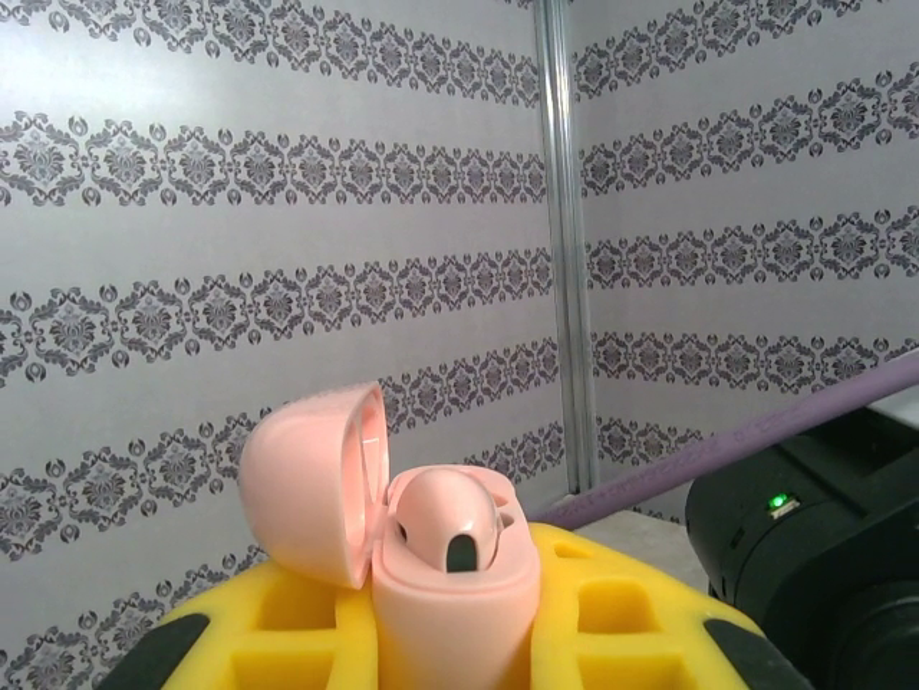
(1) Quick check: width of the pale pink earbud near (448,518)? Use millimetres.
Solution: 13
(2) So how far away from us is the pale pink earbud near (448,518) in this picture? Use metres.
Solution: 0.066
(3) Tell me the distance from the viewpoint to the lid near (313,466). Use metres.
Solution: 0.065
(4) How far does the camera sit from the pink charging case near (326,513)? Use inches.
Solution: 2.5
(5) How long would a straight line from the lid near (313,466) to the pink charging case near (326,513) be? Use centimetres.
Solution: 0.6
